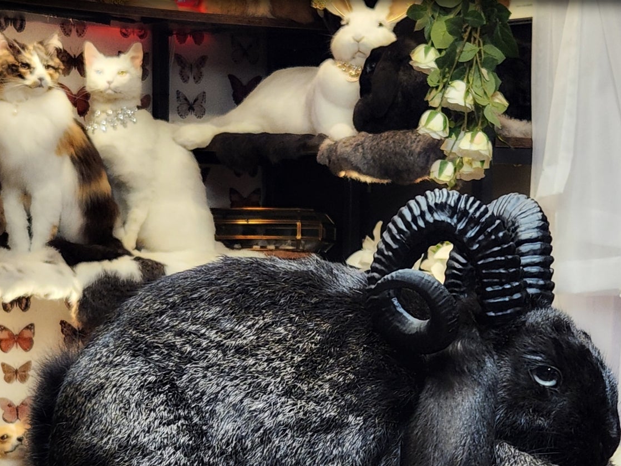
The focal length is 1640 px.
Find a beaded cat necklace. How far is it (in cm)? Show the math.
Position in the image: (112, 118)
Edge pixels: (85, 126), (136, 112)
Apparent size = √((136 − 85)² + (126 − 112)²) = 53 px
Actual size ≈ 9.0 cm
Distance from the camera = focal length × actual size / apparent size = 1640 × 9.0 / 53 = 278.5 cm
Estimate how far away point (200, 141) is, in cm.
286.2
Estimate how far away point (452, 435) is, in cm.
168.8
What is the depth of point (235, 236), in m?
2.927
